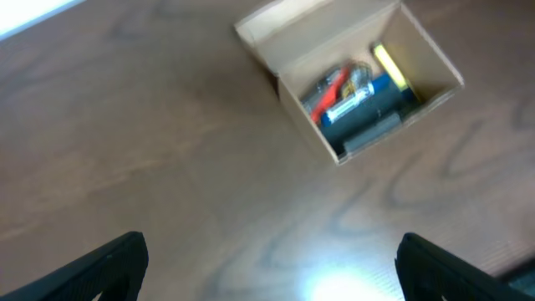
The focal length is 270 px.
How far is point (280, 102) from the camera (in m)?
0.446
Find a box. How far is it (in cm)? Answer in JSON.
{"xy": [303, 34], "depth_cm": 39.8}
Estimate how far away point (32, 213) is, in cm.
43.8
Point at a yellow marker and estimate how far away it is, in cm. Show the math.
Pixel: (379, 51)
Edges: (375, 45), (404, 88)
Size in pixels = √((404 - 375)² + (88 - 45)²) = 52 px
Physical size ≈ 8.4 cm
Distance = focal length × physical size / size in pixels = 270 × 8.4 / 52 = 43.6 cm
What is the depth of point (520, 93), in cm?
42.8
